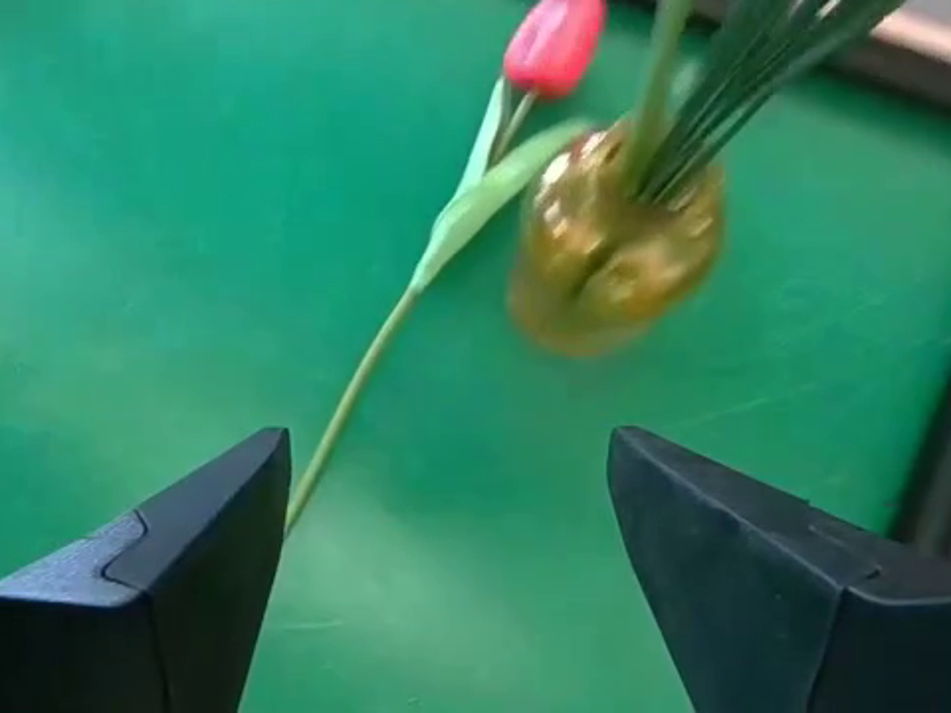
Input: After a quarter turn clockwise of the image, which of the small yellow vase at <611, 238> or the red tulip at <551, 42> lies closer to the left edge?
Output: the small yellow vase
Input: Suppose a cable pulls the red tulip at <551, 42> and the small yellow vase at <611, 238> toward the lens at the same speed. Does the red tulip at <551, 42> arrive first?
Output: no
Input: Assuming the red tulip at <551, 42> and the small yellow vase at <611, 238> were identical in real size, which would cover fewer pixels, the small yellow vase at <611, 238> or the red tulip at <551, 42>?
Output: the red tulip
